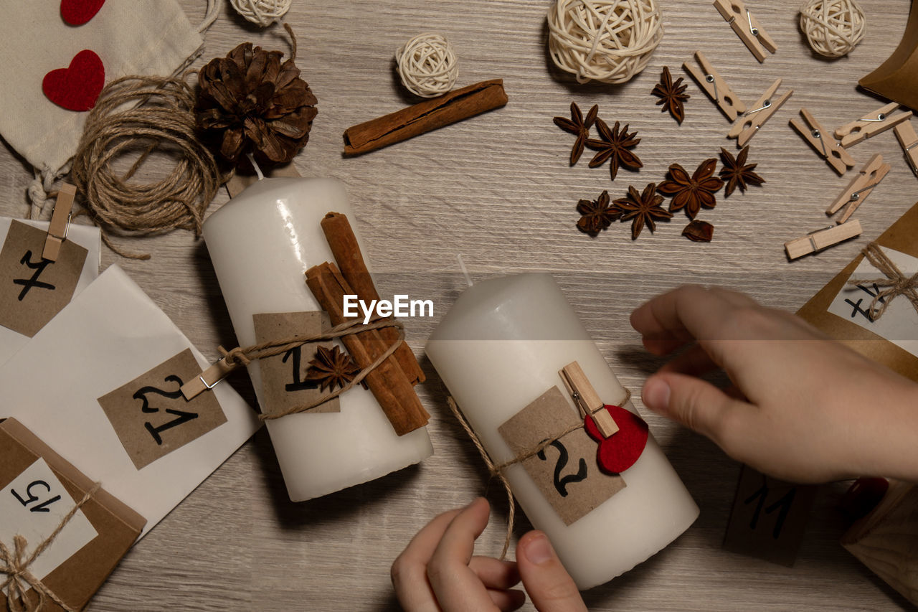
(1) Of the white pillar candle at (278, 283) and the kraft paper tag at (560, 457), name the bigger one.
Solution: The white pillar candle is the bigger object.
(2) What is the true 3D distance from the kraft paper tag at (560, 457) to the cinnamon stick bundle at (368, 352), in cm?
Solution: Just about 9.1 centimetres.
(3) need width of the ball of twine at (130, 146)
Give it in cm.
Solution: I'd say 6.8 centimetres.
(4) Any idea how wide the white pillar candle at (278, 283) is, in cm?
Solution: About 6.5 centimetres.
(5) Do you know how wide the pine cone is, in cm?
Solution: It's about 5.8 centimetres across.
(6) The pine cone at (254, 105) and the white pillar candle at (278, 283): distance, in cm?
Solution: About 8.9 centimetres, straight-line.
